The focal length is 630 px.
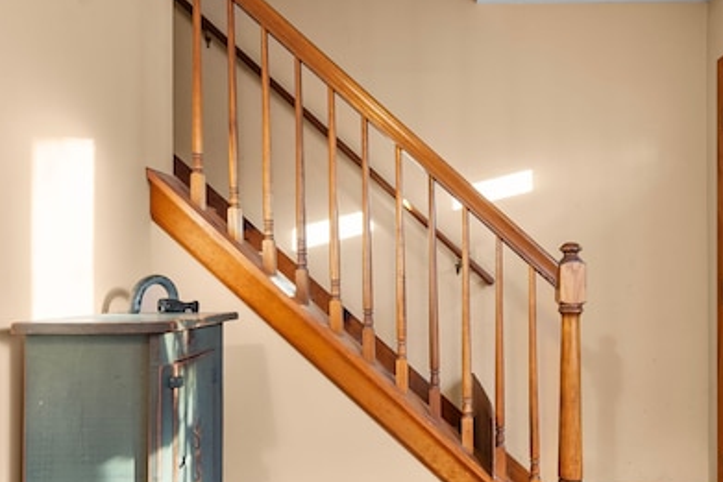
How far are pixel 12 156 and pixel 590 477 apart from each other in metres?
2.83

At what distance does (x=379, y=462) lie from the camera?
1.84m

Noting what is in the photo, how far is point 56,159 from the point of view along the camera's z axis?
1.54 m

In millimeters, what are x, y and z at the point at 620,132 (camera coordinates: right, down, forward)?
(1316, -551, 3132)

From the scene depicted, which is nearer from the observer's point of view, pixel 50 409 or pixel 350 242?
pixel 50 409

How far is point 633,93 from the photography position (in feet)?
10.3

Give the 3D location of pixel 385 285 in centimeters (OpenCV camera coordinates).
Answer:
(12, 22, 308)

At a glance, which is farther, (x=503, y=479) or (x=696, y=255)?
(x=696, y=255)

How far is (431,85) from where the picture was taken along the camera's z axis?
126 inches

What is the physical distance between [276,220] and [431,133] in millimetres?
885

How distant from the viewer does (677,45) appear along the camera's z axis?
314 centimetres

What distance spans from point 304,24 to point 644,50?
5.64 ft

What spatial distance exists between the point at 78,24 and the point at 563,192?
2271 millimetres

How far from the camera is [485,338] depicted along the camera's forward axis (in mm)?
3083

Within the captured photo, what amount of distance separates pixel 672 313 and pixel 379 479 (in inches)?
78.0

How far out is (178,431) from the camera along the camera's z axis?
4.57 feet

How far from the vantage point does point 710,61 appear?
309 cm

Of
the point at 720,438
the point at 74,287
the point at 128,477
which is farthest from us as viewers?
the point at 720,438

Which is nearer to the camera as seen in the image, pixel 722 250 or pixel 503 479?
pixel 503 479

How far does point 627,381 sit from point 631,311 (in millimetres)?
358

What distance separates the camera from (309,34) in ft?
10.7

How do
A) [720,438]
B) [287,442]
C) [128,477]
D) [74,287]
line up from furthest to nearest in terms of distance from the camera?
[720,438] > [287,442] > [74,287] > [128,477]

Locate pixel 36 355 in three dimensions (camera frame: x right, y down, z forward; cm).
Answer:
(-64, 23, 132)
